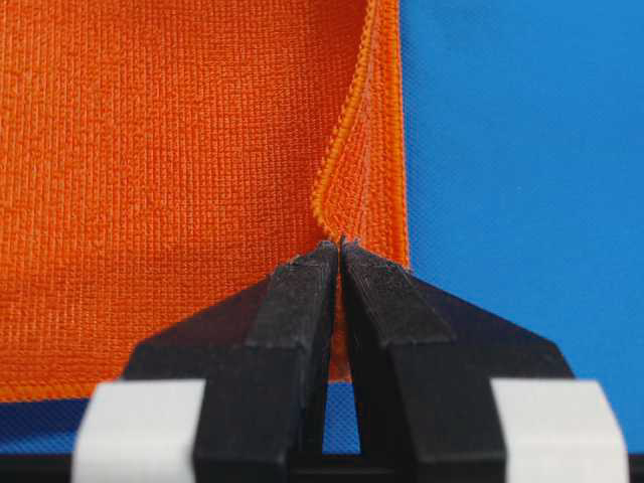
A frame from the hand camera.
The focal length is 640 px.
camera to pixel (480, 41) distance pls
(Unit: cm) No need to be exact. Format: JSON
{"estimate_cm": 22}
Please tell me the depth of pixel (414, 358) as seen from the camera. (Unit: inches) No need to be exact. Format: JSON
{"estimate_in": 3}
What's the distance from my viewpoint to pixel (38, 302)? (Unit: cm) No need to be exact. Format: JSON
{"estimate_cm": 19}
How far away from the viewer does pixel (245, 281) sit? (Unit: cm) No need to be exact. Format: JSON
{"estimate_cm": 19}
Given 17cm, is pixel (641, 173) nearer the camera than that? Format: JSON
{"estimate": false}
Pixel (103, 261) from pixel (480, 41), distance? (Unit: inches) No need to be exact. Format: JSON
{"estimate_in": 6}
